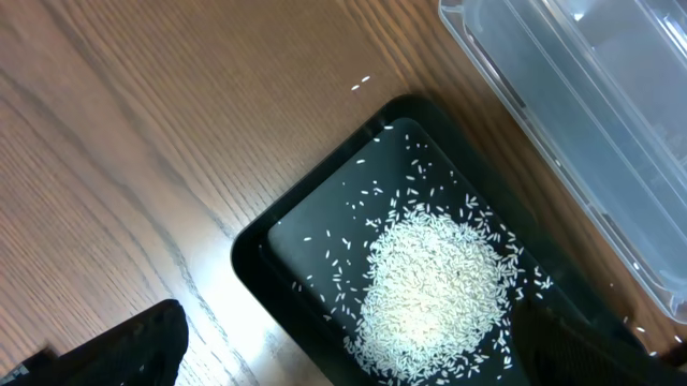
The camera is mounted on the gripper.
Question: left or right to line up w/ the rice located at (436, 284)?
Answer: right

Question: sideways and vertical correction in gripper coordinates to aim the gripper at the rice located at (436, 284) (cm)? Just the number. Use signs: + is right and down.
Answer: (7.4, 11.9)

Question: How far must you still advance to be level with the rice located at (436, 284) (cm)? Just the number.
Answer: 15.2

